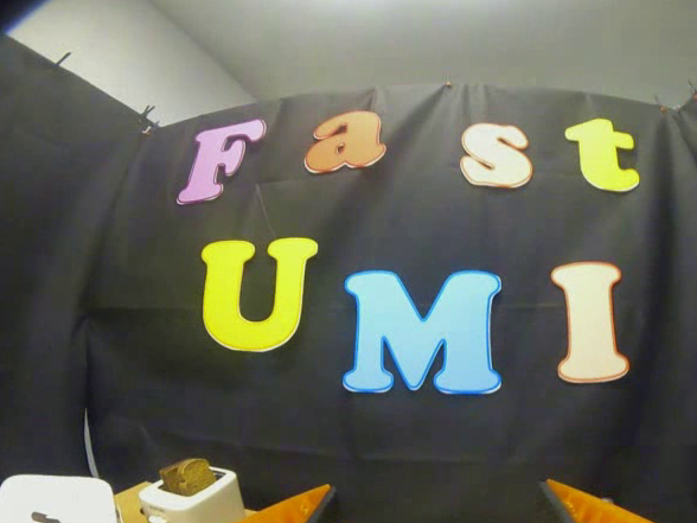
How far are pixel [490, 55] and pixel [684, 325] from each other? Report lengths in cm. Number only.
239.2
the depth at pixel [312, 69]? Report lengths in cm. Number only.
272.3
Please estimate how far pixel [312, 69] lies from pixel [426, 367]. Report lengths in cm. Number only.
285.5
